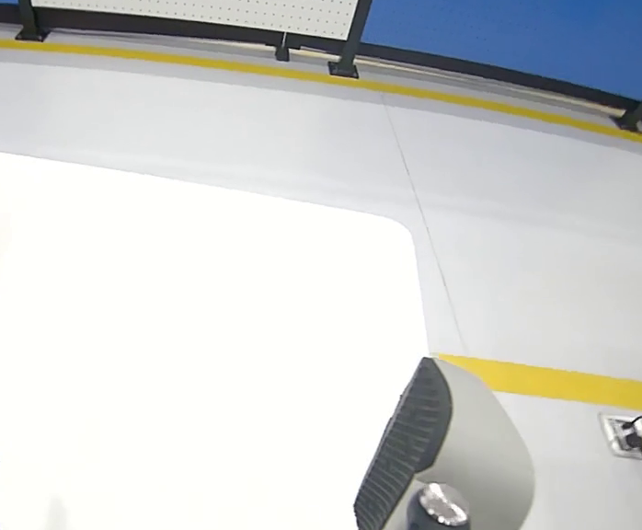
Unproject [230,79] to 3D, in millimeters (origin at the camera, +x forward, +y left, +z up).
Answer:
(2037, 396, 792)

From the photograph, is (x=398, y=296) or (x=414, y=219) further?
(x=414, y=219)

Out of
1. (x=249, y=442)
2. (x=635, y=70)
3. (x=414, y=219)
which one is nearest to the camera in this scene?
(x=249, y=442)

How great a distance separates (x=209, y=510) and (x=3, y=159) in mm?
399

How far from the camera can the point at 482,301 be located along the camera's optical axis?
1495 mm

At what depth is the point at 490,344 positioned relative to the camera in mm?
1377

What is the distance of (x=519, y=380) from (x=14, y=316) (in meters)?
1.303

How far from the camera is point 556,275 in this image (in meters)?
1.694

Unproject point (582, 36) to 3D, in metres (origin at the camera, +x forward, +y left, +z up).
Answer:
(2.406, -1.155, 1.007)

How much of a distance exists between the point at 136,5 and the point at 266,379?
2293 mm

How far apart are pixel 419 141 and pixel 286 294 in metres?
1.796

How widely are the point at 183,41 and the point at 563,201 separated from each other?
1781 millimetres

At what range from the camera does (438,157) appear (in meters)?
2.011

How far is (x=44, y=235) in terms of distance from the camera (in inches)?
14.30

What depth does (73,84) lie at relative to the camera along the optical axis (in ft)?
5.671

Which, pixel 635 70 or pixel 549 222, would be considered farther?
pixel 635 70

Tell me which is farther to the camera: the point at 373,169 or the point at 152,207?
the point at 373,169

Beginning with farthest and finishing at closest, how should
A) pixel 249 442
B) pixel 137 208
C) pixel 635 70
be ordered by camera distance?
pixel 635 70, pixel 137 208, pixel 249 442

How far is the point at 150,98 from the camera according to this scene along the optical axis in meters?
1.786

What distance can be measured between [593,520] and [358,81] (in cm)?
193.6

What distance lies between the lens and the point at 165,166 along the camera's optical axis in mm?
1524

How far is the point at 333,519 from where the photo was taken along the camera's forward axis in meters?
0.275

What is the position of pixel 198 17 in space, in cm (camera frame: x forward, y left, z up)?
(214.4, 56.1, 113.1)
